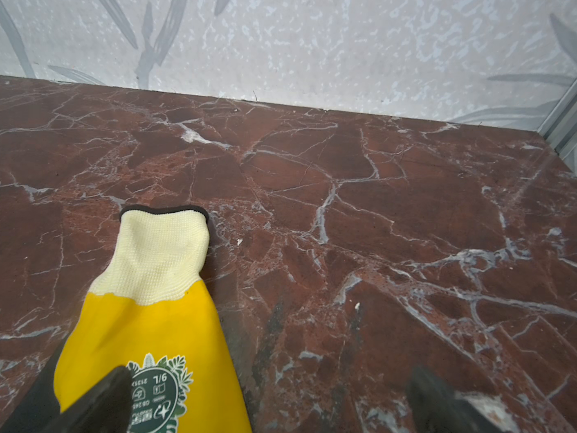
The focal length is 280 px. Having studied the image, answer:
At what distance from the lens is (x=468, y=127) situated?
38.6 centimetres

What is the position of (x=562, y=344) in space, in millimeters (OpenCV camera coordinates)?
(181, 80, 198)

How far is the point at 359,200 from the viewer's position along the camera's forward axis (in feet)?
0.90

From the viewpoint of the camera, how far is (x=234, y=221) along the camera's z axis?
244 millimetres

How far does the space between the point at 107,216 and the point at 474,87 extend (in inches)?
18.63

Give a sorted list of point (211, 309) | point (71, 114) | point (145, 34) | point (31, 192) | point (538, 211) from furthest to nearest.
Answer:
point (145, 34) > point (71, 114) > point (538, 211) > point (31, 192) > point (211, 309)

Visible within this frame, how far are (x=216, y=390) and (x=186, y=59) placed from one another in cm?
42.4

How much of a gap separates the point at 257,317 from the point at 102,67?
0.47m

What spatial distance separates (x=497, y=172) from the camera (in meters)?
0.32

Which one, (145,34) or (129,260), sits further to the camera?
(145,34)

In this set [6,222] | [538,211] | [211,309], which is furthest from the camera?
[538,211]

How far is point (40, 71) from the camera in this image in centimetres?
43.5

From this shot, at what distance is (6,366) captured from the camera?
0.497ft

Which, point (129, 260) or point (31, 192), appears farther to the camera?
point (31, 192)

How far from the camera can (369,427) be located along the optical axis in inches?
6.01

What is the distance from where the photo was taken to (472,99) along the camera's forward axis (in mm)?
409

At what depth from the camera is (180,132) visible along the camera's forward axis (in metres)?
0.33

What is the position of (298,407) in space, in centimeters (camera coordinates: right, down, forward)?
(0.5, 10.1, 15.5)

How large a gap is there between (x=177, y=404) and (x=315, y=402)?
0.251 ft

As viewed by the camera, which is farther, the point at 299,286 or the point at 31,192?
the point at 31,192

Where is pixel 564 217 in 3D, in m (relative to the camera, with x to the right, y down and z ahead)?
(0.259, 0.001, 0.283)

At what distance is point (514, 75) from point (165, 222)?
0.46 meters

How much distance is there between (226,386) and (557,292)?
9.94 inches
